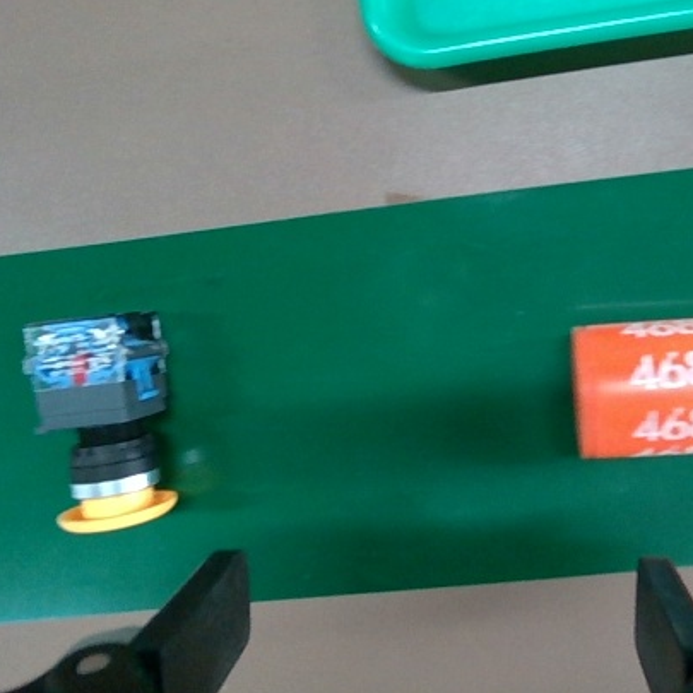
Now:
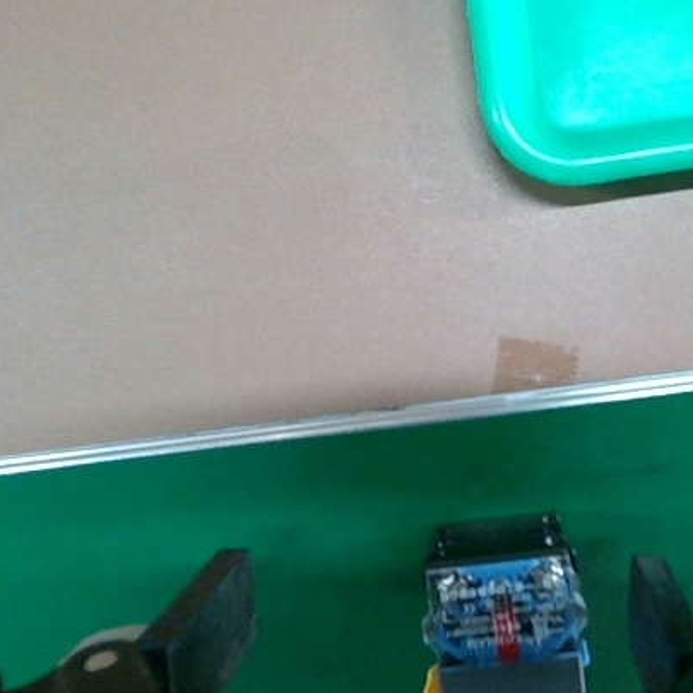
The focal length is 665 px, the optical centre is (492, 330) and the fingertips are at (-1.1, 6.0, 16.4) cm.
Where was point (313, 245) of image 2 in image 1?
[239, 121]
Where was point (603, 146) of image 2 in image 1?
[457, 39]
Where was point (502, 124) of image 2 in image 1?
[375, 21]
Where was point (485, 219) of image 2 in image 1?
[371, 102]
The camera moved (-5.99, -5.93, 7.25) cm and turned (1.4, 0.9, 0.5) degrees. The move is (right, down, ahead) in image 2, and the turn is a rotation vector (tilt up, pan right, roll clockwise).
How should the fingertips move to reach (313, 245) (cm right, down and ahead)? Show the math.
In image 1: (239, 121)
Lens distortion: small
With the camera's turn undone = (239, 121) rotated by (-1.4, -0.9, -0.5) degrees = (227, 140)
Disparity in y = 140 − 245 = -105 px
Pixels from centre = 140 − 330 = -190 px
Depth = (focal length × move down − pixels from centre × move ahead) / disparity = (665 × (-5.93) − (-190) × 7.25) / (-105) = (-3943.45 − (-1377.5)) / (-105) = -2565.95 / (-105) = 24.4 cm
Right of the camera = (x − centre x) × depth / focal length = (313 − 492) × 24.4 / 665 = -6.6 cm
Down from the camera = (y − centre y) × depth / focal length = (245 − 330) × 24.4 / 665 = -3.1 cm
Offset = (right, down, depth) − fingertips = (-6.6, -3.1, 24.4) − (-1.1, 6.0, 16.4) = (-5.5, -9.1, 8.0) cm
Between the fingers? no
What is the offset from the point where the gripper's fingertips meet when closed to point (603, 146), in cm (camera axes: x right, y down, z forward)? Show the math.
In image 1: (457, 39)
Lens distortion: small
With the camera's turn undone = (457, 39) rotated by (-1.4, -0.9, -0.5) degrees = (444, 58)
Disparity in x = 444 − 603 = -159 px
Pixels from centre = 444 − 492 = -48 px
Depth = (focal length × move right − pixels from centre × move ahead) / disparity = (665 × (-5.99) − (-48) × 7.25) / (-159) = (-3983.35 − (-348)) / (-159) = -3635.35 / (-159) = 22.9 cm
Right of the camera = (x − centre x) × depth / focal length = (603 − 492) × 22.9 / 665 = 3.8 cm
Down from the camera = (y − centre y) × depth / focal length = (146 − 330) × 22.9 / 665 = -6.3 cm
Offset = (right, down, depth) − fingertips = (3.8, -6.3, 22.9) − (-1.1, 6.0, 16.4) = (4.9, -12.3, 6.5) cm
Between the fingers? no
